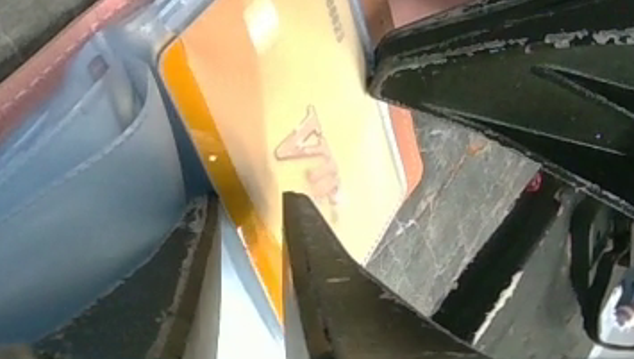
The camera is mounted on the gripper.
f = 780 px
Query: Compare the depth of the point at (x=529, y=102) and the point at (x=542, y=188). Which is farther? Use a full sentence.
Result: Between the point at (x=529, y=102) and the point at (x=542, y=188), the more distant from the lens is the point at (x=542, y=188).
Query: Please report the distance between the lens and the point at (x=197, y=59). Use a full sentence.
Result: Looking through the camera, the point at (x=197, y=59) is about 0.136 m away.
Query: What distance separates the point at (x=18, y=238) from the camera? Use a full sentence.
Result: The point at (x=18, y=238) appears at a camera distance of 0.115 m.
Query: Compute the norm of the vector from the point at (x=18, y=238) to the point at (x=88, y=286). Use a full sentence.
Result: The Euclidean distance from the point at (x=18, y=238) to the point at (x=88, y=286) measures 0.016 m.
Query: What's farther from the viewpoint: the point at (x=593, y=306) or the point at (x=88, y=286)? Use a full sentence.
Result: Of the point at (x=593, y=306) and the point at (x=88, y=286), the more remote from the camera is the point at (x=593, y=306).
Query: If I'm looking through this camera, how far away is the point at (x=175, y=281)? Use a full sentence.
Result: By my estimate, the point at (x=175, y=281) is 0.099 m from the camera.
